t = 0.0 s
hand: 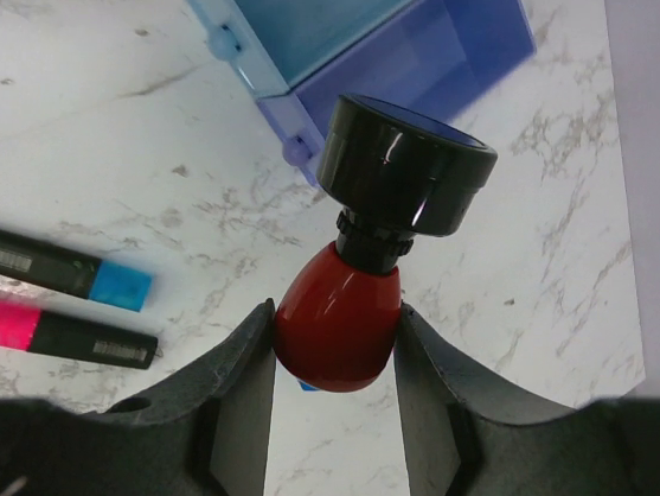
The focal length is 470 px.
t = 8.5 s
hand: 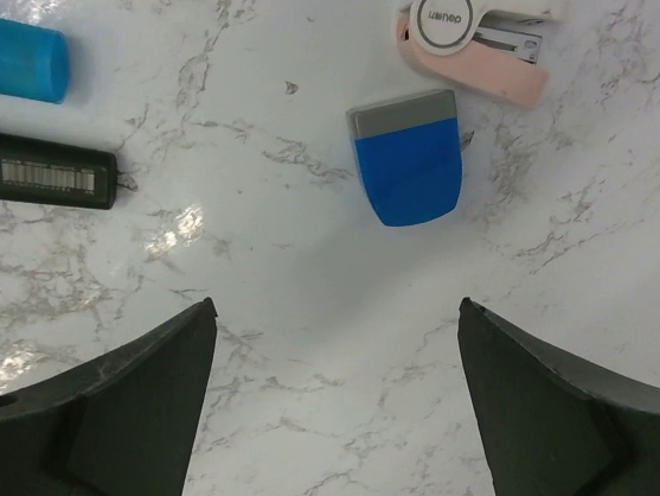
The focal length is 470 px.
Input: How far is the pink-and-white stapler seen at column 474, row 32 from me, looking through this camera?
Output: 7.0 inches
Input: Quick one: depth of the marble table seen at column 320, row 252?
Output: 8.7 inches
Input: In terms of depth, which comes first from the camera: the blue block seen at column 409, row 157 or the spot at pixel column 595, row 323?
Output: The blue block seen at column 409, row 157
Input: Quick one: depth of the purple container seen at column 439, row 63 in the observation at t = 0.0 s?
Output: 14.2 inches
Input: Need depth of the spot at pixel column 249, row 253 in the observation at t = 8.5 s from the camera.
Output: 8.5 inches
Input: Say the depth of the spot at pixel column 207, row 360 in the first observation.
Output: 3.9 inches
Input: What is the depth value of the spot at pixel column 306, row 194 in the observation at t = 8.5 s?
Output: 8.3 inches
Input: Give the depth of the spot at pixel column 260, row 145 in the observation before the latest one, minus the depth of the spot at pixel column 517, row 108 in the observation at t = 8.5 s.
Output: 4.5 inches
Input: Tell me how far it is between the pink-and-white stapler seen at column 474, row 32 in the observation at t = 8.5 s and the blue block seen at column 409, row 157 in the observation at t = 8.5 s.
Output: 2.1 inches
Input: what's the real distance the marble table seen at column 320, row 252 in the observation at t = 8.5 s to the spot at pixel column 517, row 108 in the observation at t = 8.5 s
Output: 4.4 inches
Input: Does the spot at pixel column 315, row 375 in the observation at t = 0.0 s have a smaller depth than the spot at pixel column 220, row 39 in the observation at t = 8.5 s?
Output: Yes
